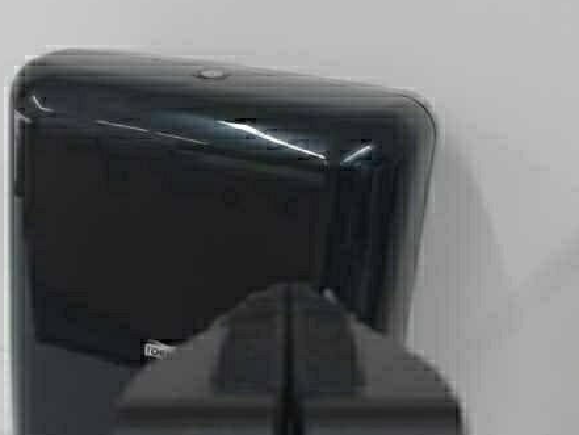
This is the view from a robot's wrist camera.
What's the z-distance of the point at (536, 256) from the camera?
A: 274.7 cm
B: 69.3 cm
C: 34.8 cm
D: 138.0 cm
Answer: B
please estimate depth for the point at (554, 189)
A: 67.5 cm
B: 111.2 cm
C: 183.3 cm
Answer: A
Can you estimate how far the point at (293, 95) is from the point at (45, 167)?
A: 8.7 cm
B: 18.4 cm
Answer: B
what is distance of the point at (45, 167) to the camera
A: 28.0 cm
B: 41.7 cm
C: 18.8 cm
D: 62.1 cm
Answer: D
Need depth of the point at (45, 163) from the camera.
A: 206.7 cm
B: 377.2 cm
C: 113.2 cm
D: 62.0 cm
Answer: D
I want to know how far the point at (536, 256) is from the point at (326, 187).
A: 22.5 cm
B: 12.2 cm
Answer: A
